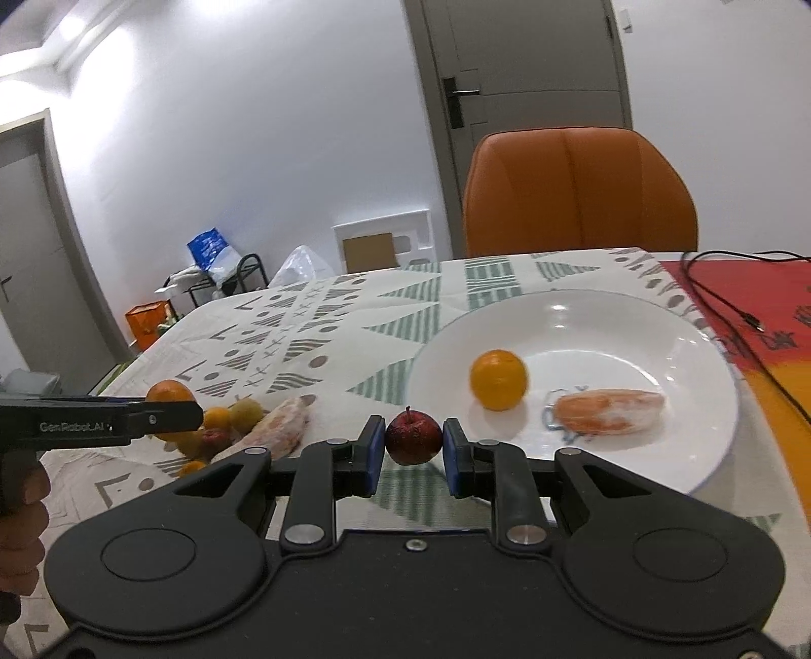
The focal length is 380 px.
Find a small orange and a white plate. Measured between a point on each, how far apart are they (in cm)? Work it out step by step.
Small orange: pixel (500, 378), depth ≈ 22.6 cm
White plate: pixel (576, 339), depth ≈ 26.9 cm
Gap in the image plane ≈ 7.3 cm
Depth gap = 26.9 − 22.6 = 4.3 cm
Straight-line distance = √(gap in the image plane² + depth gap²) = √(7.3² + 4.3²) = 8.5 cm
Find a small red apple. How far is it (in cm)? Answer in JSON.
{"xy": [412, 435], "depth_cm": 12.4}
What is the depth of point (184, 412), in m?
0.180
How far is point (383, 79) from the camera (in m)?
1.345
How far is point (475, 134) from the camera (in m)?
1.425
